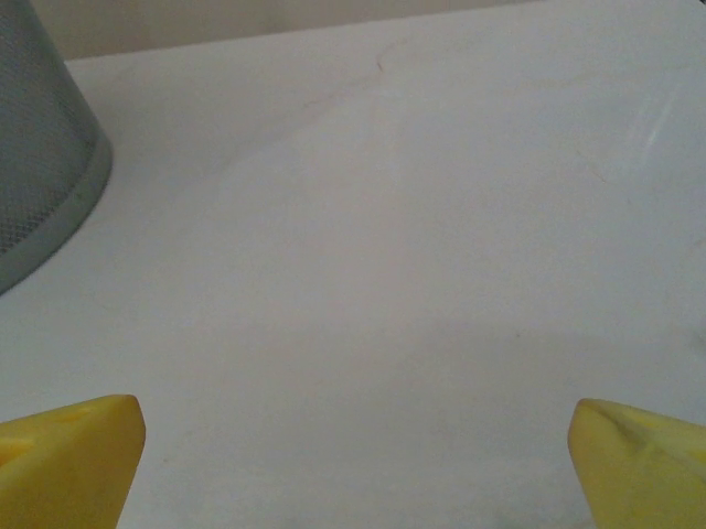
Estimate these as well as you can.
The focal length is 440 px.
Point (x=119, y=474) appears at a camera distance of 87 millimetres.
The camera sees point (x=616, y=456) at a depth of 79 millimetres.
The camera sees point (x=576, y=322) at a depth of 170 millimetres.
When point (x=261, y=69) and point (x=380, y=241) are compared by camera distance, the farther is point (x=261, y=69).
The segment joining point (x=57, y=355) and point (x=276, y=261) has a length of 105 millimetres.
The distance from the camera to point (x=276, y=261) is 209 millimetres.
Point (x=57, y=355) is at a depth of 191 millimetres.
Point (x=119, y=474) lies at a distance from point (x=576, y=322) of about 160 millimetres.
